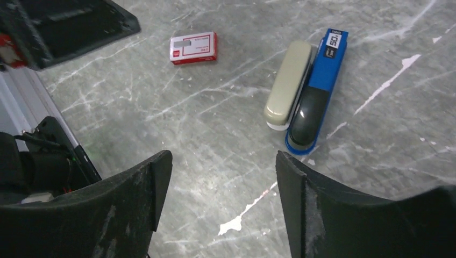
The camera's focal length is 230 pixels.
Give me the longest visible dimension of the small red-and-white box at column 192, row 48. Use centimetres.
7.3 cm
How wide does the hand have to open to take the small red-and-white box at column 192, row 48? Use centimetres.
4.0 cm
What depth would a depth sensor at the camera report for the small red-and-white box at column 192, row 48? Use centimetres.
33.4 cm
